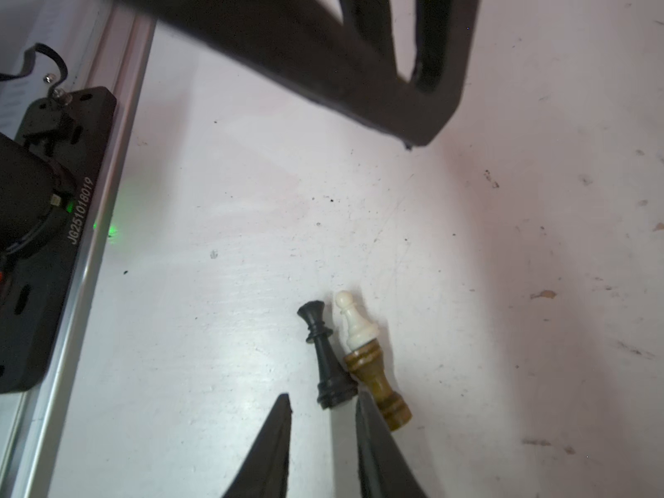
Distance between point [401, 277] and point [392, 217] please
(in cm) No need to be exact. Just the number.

3

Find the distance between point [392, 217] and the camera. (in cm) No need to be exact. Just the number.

15

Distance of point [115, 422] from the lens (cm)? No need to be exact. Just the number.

13

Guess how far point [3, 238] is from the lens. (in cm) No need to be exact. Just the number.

15

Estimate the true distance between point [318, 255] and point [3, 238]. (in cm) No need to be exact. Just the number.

18

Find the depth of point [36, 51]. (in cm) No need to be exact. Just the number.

22

